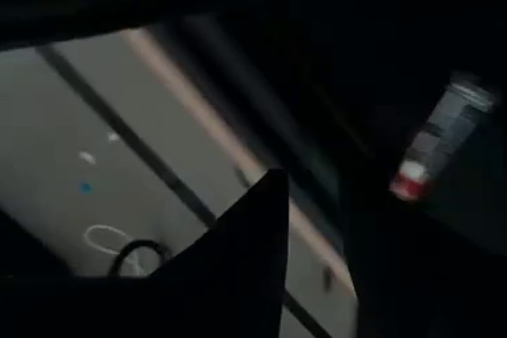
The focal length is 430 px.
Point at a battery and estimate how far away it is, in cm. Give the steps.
Location: (438, 132)
Edge pixels: (420, 127), (458, 150)
Size in pixels = √((458 − 420)² + (150 − 127)²) = 44 px
True size ≈ 1.2 cm
Distance = focal length × true size ÷ size in pixels = 430 × 1.2 ÷ 44 = 11.7 cm
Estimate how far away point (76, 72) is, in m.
1.317
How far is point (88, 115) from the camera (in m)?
1.399
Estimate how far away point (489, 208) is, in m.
0.121
